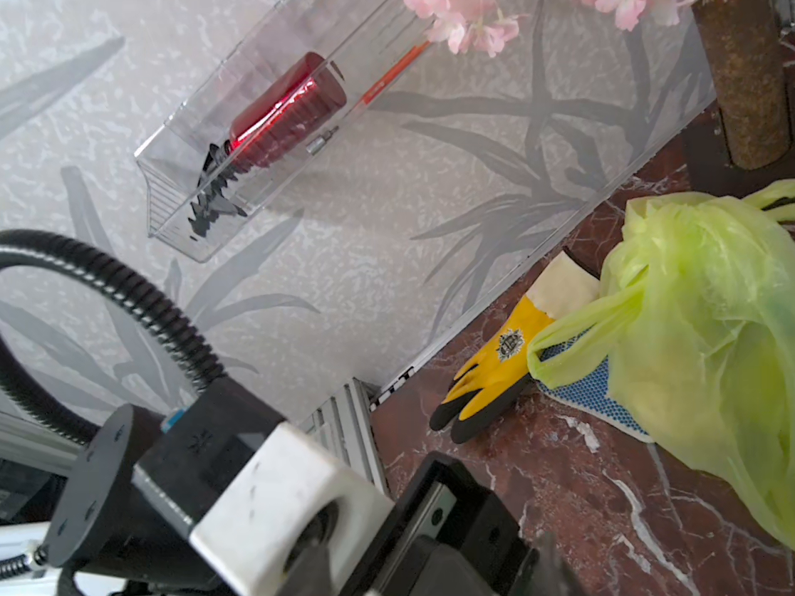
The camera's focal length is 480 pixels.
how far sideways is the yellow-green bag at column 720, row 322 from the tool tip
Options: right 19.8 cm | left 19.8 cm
right 19.8 cm
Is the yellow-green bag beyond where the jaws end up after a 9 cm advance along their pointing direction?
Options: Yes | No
Yes
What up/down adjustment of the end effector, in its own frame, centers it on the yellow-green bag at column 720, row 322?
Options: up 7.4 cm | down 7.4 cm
down 7.4 cm
